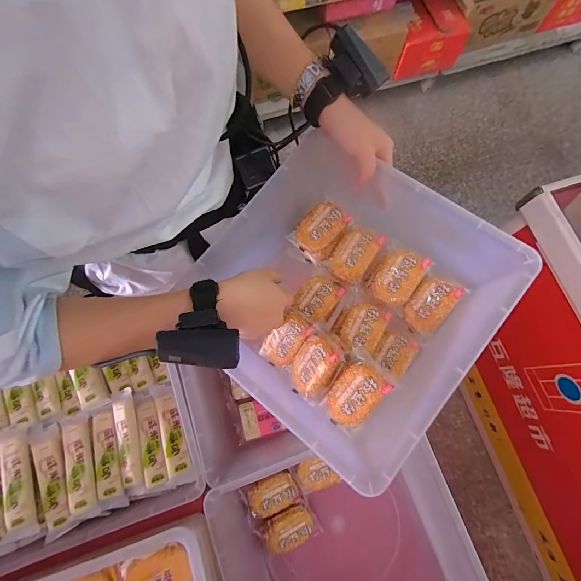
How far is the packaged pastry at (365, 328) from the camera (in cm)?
44.0
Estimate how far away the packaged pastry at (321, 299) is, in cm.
45.8
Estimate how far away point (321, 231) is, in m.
0.47
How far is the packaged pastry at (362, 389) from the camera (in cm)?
39.9
